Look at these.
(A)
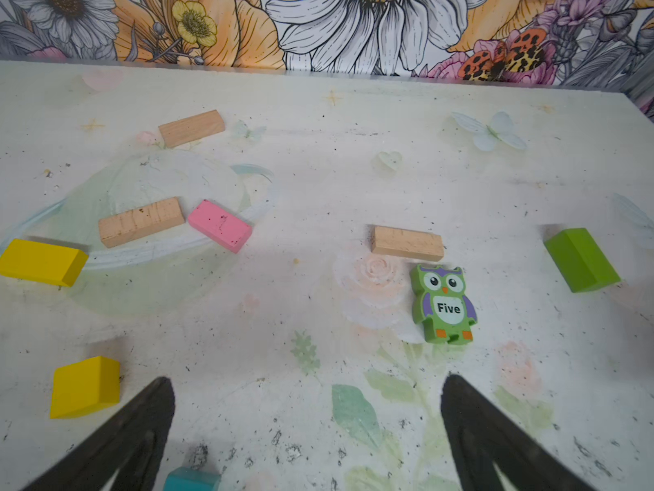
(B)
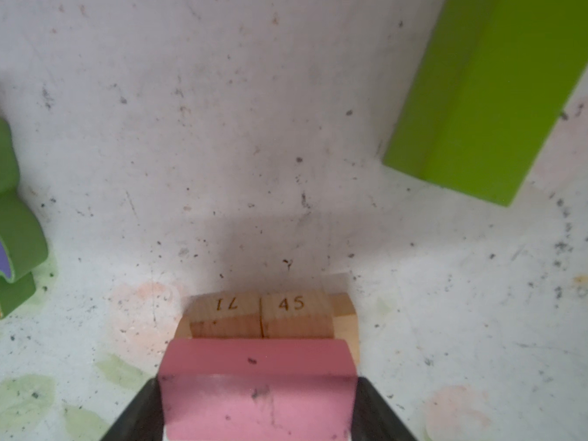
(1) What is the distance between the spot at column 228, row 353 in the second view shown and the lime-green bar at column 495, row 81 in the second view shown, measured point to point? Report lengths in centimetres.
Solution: About 10.3 cm
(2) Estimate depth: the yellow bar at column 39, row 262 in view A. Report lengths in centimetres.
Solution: About 22.8 cm
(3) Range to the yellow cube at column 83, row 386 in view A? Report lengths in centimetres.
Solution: About 18.5 cm
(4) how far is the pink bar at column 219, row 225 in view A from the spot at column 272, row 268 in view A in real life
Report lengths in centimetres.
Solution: About 6.7 cm
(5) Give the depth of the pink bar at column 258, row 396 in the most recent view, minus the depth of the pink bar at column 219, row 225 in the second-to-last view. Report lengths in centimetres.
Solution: -18.7 cm
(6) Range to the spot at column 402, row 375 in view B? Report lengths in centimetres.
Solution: About 15.0 cm
